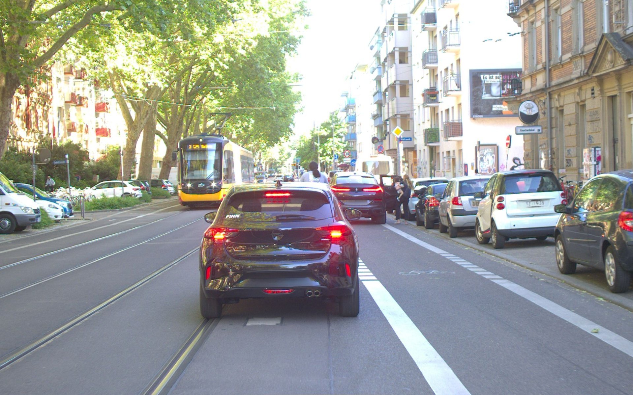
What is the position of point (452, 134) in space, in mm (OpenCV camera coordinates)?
(9298, -3995, 76256)

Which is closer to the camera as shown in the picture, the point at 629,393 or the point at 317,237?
the point at 629,393

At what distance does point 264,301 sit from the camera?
465 inches

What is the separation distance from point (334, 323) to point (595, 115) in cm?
3045

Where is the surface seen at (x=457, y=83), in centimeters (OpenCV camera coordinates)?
(852, -648, 6709)

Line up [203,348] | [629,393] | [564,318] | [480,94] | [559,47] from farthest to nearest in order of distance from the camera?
[480,94], [559,47], [564,318], [203,348], [629,393]

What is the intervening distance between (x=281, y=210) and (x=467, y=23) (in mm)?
58916

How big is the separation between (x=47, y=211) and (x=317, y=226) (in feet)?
93.1

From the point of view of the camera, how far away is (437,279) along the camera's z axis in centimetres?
1653

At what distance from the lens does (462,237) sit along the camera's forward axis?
27394 millimetres

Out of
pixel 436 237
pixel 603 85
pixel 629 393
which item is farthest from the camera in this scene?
pixel 603 85

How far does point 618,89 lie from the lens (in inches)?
1430

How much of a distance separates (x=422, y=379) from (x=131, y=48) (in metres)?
55.1

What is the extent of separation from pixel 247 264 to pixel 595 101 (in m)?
30.1

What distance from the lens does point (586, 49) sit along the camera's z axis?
131 feet

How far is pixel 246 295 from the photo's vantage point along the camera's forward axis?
1130 cm

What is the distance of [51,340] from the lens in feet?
34.8

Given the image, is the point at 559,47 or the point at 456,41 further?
the point at 456,41

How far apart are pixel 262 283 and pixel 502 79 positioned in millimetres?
55174

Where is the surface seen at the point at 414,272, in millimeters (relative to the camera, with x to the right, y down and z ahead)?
(1578, 1239, 17732)

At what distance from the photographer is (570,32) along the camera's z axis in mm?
43181

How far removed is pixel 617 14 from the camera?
36869mm
